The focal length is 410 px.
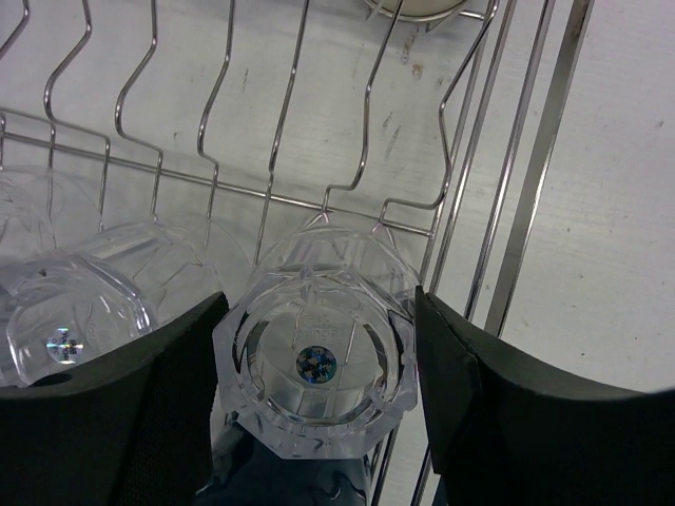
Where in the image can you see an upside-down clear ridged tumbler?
[314,358]

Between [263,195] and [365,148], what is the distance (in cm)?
6.5

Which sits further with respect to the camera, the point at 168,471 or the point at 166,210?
the point at 166,210

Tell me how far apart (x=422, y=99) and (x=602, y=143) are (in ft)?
0.333

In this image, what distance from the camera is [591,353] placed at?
0.773 feet

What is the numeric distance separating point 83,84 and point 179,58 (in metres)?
0.061

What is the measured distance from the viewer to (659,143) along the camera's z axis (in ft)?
0.722

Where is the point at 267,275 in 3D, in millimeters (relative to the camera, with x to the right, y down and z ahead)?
(-25, 6, 136)

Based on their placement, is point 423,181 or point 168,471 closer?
point 168,471

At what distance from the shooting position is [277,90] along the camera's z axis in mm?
232

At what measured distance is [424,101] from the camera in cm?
22.7

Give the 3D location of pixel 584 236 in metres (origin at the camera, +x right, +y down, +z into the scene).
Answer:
(0.135, -0.011, 0.229)

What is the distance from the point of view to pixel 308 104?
0.760ft

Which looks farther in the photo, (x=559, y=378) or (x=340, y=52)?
(x=340, y=52)

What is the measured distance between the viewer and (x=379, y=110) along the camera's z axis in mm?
230

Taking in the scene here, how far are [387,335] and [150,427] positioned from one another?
0.072 m

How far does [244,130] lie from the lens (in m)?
0.236

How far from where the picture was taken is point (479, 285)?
235 mm
